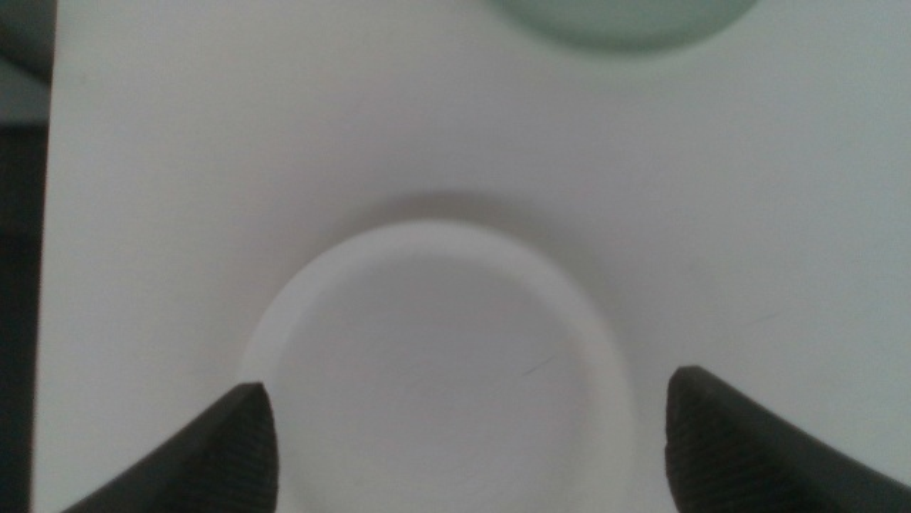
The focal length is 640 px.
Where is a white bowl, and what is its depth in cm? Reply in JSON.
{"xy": [443, 372], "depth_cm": 31.8}
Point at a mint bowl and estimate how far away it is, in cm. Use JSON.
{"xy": [618, 22], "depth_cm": 34.4}
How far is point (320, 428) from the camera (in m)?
0.316
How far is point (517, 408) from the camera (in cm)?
31.4
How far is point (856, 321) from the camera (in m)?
0.313
